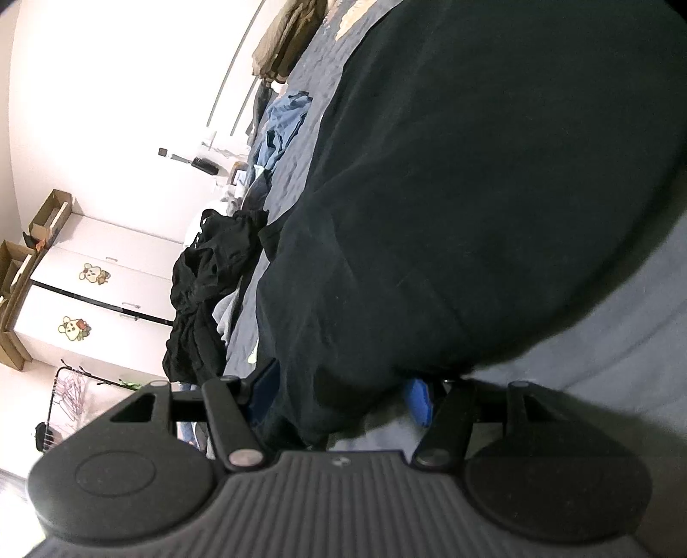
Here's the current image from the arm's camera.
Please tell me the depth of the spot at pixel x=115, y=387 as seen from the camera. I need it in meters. 1.886
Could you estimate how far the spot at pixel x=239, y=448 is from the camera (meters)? 0.060
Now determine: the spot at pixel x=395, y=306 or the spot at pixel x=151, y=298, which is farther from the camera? spot at pixel x=151, y=298
